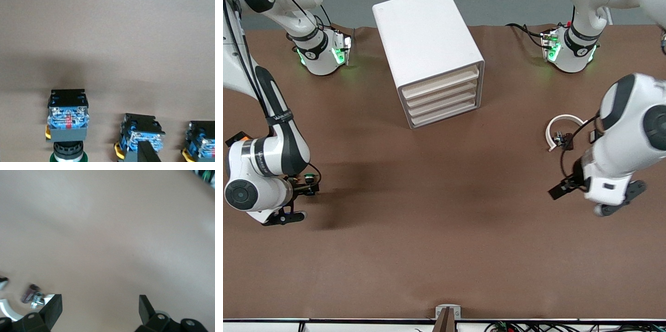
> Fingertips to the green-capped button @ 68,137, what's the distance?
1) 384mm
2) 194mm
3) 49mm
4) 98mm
3
